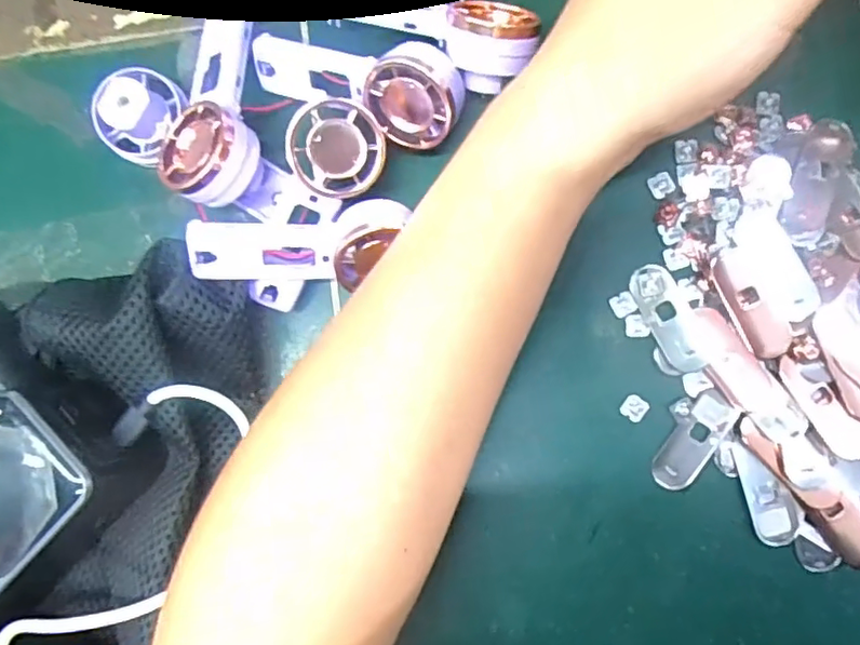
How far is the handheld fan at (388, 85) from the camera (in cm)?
27.3
